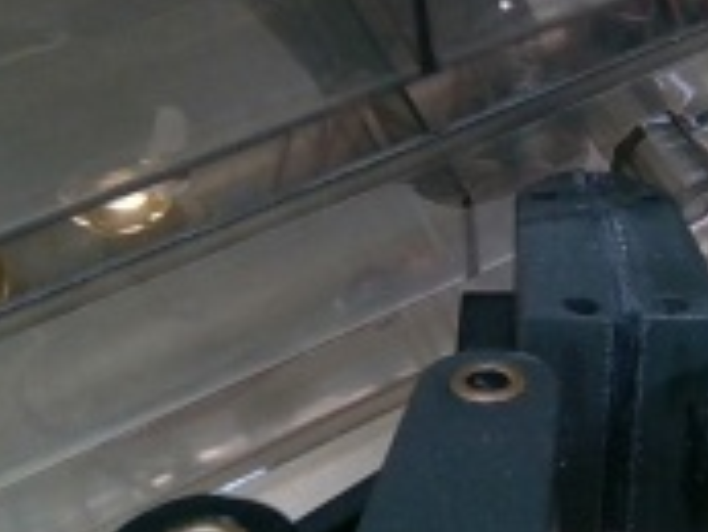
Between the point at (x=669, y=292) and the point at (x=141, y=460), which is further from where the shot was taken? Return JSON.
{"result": "point at (x=141, y=460)"}

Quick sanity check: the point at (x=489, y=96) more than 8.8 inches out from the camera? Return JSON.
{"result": false}

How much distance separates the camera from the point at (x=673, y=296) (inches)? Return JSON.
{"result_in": 3.2}

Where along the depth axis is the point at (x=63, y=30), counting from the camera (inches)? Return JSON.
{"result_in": 2.8}

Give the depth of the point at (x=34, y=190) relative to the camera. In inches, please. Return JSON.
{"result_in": 3.3}

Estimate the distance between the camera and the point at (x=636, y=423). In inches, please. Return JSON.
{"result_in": 3.2}

